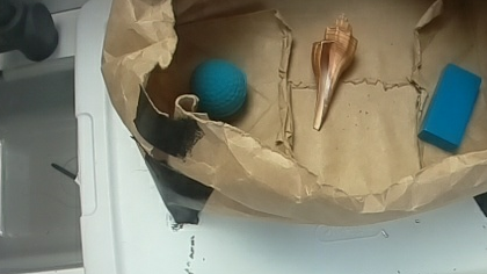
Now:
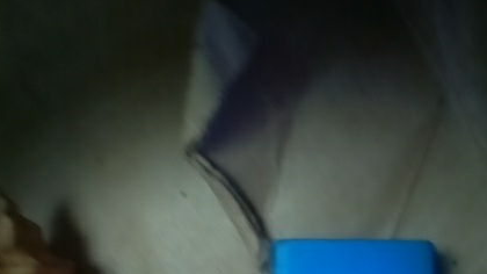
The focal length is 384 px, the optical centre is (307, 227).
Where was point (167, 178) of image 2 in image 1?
[390, 36]
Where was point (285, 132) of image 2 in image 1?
[432, 38]
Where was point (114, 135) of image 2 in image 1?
[376, 17]
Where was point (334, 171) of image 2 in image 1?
[441, 53]
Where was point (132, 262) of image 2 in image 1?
[371, 56]
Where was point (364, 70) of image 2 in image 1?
[457, 32]
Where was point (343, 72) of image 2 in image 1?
[452, 30]
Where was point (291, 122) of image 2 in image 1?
[434, 36]
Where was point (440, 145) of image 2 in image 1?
[469, 58]
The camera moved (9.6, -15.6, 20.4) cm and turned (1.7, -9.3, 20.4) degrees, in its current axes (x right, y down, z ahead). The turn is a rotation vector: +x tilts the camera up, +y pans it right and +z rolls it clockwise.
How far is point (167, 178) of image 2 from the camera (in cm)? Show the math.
Same point in image 1: (390, 36)
Lens distortion: small
With the camera's turn undone = (390, 36) rotated by (-1.7, 9.3, -20.4) degrees = (382, 15)
Shift in x = 382 - 167 = 215 px
Pixels from centre = 382 - 307 = 75 px
Depth = (focal length * move right - pixels from centre * move ahead) / shift = (384 * 9.6 - 75 * 20.4) / 215 = (3686.4 - 1530) / 215 = 2156.4 / 215 = 10.0 cm
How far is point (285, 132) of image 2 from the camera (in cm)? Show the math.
Same point in image 1: (432, 38)
Lens distortion: small
With the camera's turn undone = (432, 38) rotated by (-1.7, 9.3, -20.4) degrees = (424, -2)
Shift in x = 424 - 285 = 139 px
Pixels from centre = 424 - 307 = 117 px
Depth = (focal length * move right - pixels from centre * move ahead) / shift = (384 * 9.6 - 117 * 20.4) / 139 = (3686.4 - 2386.8) / 139 = 1299.6 / 139 = 9.3 cm
